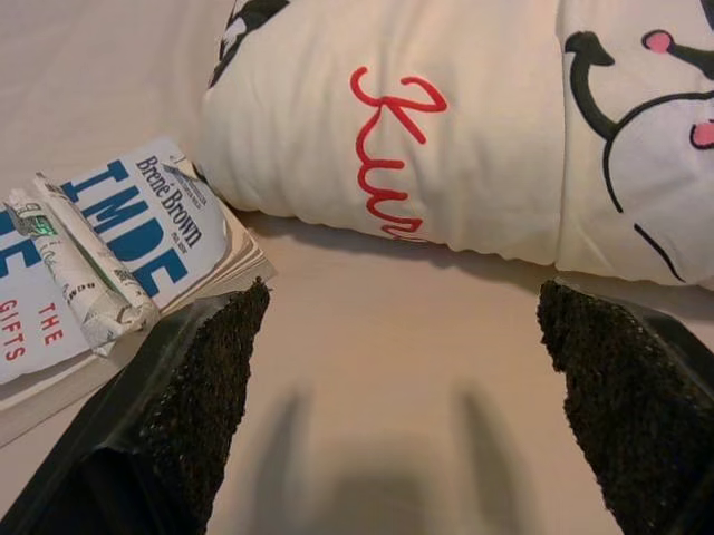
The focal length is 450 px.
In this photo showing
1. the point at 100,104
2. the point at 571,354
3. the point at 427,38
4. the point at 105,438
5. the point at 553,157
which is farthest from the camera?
the point at 100,104

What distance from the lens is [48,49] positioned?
0.423 meters

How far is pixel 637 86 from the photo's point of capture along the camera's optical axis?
16.1cm

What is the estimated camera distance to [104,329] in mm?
197

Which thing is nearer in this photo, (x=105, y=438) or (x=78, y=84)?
(x=105, y=438)

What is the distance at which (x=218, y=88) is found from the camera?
222 mm

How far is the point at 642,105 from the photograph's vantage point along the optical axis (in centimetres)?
15.9

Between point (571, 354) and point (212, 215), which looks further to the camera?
point (212, 215)

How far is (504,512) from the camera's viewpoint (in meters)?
0.164

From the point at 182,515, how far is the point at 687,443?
0.234 ft

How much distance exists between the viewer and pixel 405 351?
0.658 feet

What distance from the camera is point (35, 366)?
19.4cm

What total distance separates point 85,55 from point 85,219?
0.257m

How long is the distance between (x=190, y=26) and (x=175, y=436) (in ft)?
1.510

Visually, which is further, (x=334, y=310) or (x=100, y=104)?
(x=100, y=104)

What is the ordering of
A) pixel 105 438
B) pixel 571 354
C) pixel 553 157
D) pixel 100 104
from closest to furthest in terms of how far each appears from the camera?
pixel 105 438 → pixel 571 354 → pixel 553 157 → pixel 100 104

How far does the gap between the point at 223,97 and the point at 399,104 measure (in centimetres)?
9.1

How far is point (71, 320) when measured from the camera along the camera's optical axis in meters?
0.205

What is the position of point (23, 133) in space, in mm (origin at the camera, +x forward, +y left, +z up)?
(337, 254, 99)

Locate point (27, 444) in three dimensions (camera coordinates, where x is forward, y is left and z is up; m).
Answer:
(0.193, 0.144, -0.078)

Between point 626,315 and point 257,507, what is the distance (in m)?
0.152

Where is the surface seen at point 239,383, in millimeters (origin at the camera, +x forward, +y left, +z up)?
(92, 25, -25)

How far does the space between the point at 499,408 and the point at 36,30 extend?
55.2 cm
